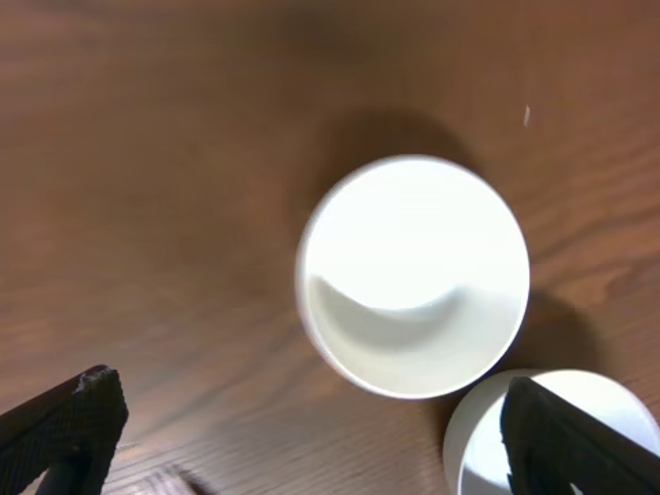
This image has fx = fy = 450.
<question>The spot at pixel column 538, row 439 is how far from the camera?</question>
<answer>about 3.1 inches</answer>
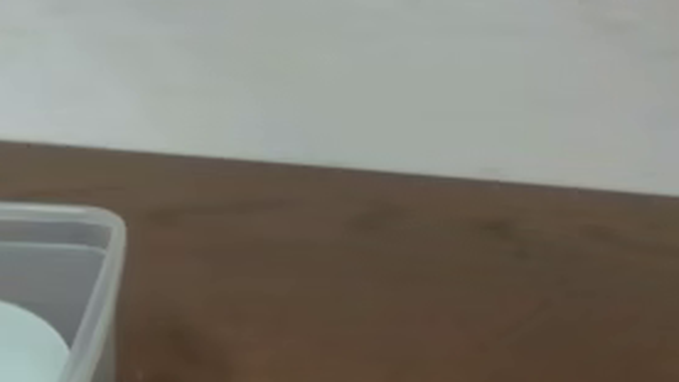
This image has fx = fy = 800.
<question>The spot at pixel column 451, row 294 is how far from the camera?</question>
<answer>about 18.4 inches</answer>
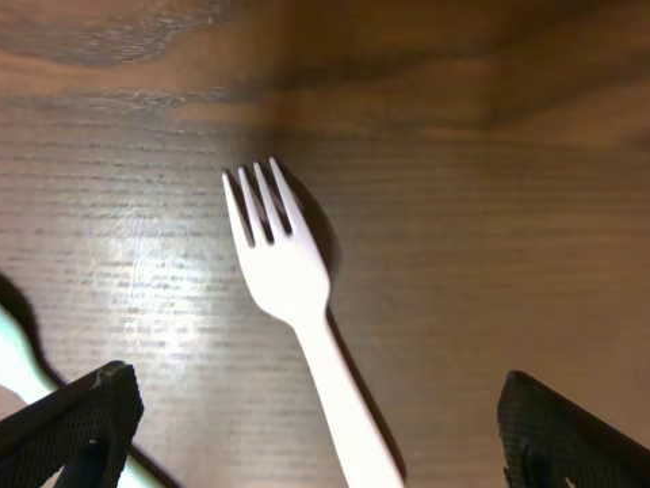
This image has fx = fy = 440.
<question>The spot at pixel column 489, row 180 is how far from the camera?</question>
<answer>about 5.6 inches</answer>
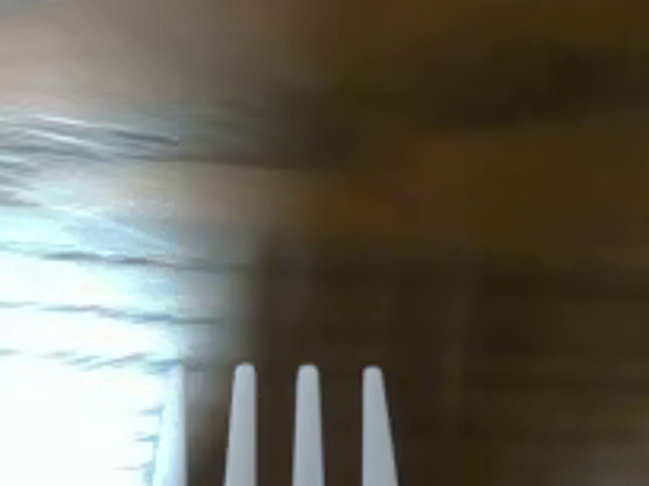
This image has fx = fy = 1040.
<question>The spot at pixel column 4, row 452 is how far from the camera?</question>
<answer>about 3.9 inches</answer>
